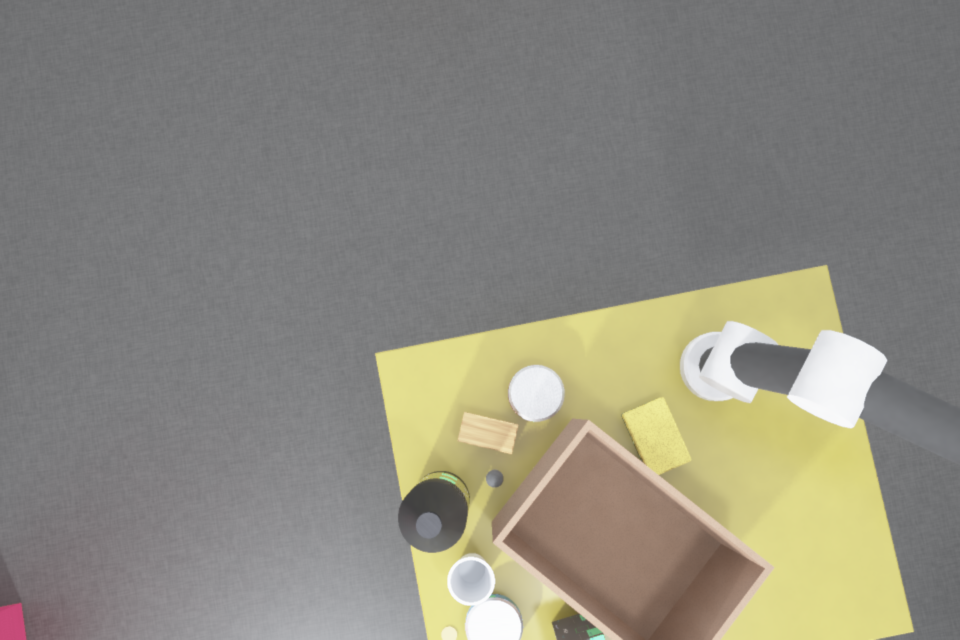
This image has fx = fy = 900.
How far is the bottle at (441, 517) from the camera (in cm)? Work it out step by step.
Actual span: about 8.5 cm
Endpoints: (412, 488), (460, 536)
Span in the image = sqrt((460 - 412)^2 + (536 - 488)^2) = 68 px
Depth = focal length * actual span / span in the image = 900 * 8.5 / 68 = 112.5 cm
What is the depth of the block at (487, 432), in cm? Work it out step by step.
Actual span: about 8.1 cm
Endpoints: (461, 426), (514, 439)
Span in the image = sqrt((514 - 461)^2 + (439 - 426)^2) = 55 px
Depth = focal length * actual span / span in the image = 900 * 8.1 / 55 = 132.5 cm
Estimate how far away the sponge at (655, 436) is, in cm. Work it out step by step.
Actual span: about 10.6 cm
Endpoints: (641, 405), (670, 469)
Span in the image = sqrt((670 - 641)^2 + (469 - 405)^2) = 70 px
Depth = focal length * actual span / span in the image = 900 * 10.6 / 70 = 136.3 cm
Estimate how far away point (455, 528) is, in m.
1.12
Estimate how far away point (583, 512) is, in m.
1.37
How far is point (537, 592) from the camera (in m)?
1.36
